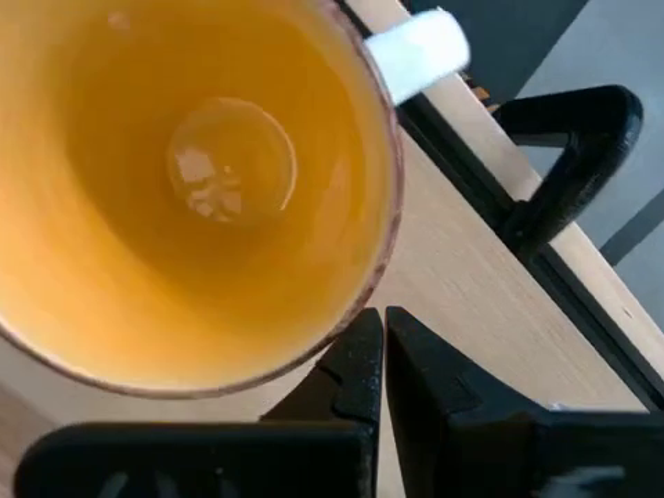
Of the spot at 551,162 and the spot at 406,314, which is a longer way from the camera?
The spot at 551,162.
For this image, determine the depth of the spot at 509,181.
225mm.
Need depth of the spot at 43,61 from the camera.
91mm.
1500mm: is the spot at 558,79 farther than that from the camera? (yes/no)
No.
